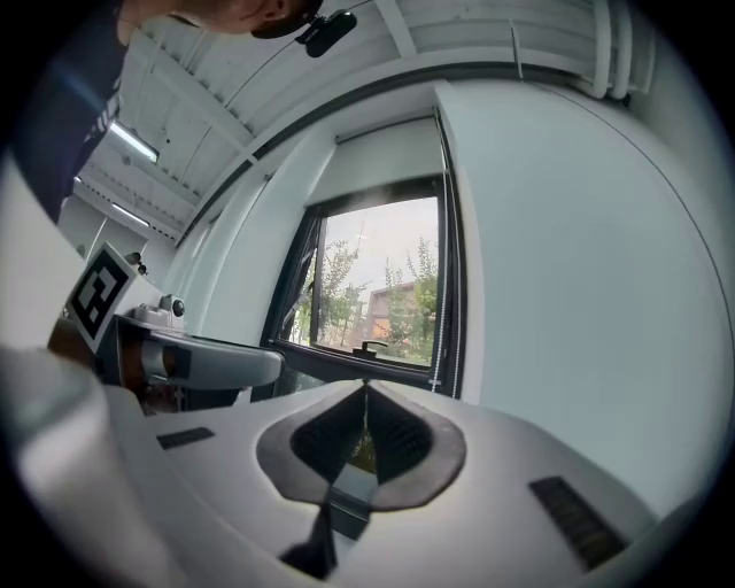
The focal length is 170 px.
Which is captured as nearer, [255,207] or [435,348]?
[435,348]

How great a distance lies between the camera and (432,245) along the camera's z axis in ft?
2.269

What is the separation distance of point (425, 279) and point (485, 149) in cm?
48.9

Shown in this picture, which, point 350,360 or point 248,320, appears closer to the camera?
point 350,360

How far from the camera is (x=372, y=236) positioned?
82.2 centimetres

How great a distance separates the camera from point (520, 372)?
0.484 feet

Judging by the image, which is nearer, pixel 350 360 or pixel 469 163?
pixel 469 163

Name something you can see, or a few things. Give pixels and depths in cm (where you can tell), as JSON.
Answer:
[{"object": "chain", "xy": [443, 309]}, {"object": "white covering", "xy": [392, 156], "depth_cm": 71.5}]

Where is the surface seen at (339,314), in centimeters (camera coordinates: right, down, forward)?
(-15.3, 9.0, 83.8)

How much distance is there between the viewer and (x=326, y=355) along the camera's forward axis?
1.836 feet

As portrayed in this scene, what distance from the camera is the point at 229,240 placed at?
3.914ft

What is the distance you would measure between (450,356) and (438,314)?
0.400ft

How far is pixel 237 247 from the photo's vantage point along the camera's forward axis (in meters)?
0.572

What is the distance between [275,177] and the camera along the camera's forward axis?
69.7 centimetres

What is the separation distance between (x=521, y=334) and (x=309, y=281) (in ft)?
2.972

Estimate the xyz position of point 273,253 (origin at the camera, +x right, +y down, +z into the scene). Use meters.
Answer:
(-0.445, -0.197, 0.725)

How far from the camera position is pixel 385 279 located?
76.3 cm

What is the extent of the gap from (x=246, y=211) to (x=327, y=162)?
0.929 meters
